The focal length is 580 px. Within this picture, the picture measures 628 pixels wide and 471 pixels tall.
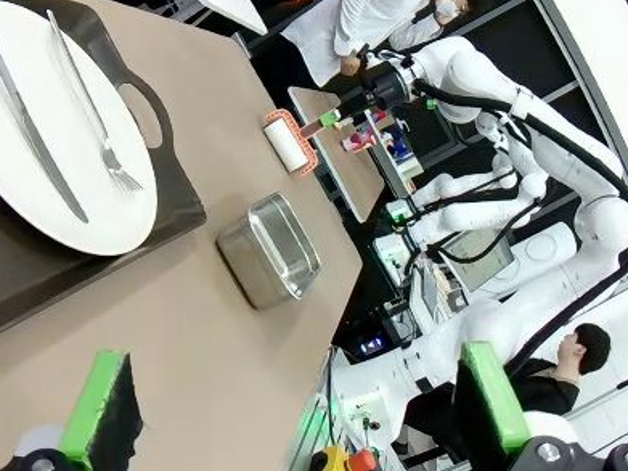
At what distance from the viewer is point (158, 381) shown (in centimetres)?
46.6

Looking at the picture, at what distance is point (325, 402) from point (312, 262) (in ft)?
1.34

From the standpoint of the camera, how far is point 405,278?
7.796 ft

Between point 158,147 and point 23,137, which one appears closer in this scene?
point 23,137

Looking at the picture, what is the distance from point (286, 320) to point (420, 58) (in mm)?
621

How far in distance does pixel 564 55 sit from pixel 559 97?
0.37m

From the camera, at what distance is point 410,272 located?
2.46 metres

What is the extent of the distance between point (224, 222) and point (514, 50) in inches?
185.65

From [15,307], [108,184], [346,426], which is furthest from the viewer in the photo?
[346,426]

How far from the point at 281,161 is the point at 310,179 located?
0.548ft

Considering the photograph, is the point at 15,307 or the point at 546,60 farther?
the point at 546,60

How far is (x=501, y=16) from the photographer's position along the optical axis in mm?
4700

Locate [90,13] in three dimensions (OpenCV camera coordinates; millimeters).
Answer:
(-252, -249, 594)

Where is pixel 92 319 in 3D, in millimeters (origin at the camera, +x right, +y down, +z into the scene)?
(-171, 67, 429)

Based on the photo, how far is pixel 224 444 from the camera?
505 mm

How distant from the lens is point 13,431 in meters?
0.31

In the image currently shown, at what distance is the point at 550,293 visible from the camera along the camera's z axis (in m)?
1.08

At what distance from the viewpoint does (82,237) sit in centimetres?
43.1

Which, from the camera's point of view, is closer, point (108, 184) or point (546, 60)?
point (108, 184)

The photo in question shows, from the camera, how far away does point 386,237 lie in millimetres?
2363

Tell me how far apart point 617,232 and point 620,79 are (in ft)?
13.29

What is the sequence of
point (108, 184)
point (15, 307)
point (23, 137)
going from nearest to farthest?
point (15, 307) < point (23, 137) < point (108, 184)

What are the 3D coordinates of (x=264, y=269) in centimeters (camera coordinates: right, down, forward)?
(-5.7, 3.9, 67.0)
